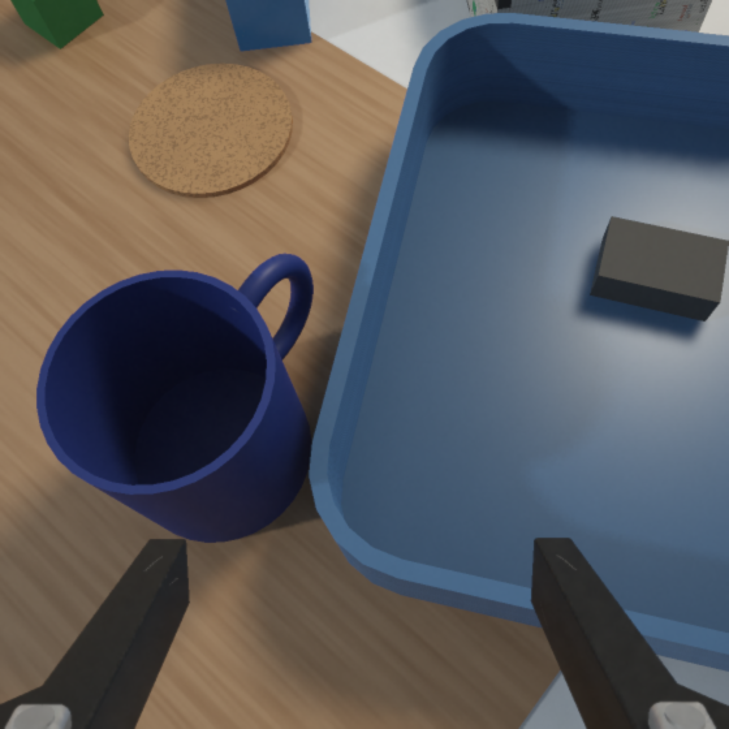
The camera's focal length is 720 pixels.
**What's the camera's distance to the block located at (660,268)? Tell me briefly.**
Its depth is about 32.9 cm.

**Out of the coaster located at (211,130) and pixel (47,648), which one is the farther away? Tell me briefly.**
It's the coaster located at (211,130).

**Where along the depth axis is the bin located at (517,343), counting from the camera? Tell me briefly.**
34.0 cm, roughly.

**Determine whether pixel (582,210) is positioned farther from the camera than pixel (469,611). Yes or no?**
Yes

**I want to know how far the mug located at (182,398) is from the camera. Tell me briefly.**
The mug located at (182,398) sits about 34.0 cm away.

